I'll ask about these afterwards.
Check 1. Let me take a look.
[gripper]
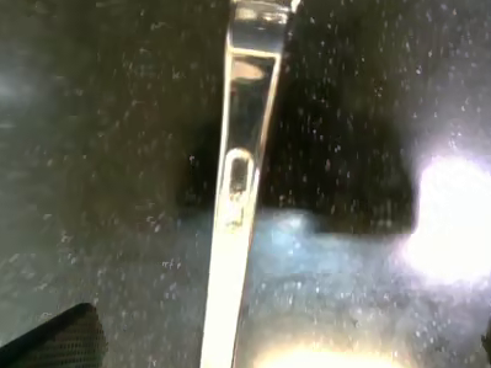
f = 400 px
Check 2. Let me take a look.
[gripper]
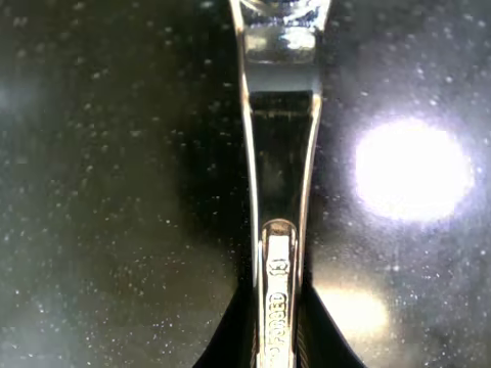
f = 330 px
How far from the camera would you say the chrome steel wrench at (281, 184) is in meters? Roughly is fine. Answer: ~0.08 metres.
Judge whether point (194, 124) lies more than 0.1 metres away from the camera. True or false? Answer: False.
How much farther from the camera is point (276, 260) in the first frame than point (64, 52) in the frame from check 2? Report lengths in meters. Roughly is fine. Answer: 0.06 metres.
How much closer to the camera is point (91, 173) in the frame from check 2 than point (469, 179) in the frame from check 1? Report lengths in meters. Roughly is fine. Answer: 0.03 metres.
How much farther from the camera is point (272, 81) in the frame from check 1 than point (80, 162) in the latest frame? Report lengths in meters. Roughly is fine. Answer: 0.03 metres.
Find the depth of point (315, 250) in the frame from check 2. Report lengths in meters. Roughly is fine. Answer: ~0.09 metres.
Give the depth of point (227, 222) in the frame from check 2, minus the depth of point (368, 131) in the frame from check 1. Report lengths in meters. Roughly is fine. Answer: -0.03 metres.
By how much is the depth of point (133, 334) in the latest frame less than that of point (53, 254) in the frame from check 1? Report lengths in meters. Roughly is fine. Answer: 0.04 metres.
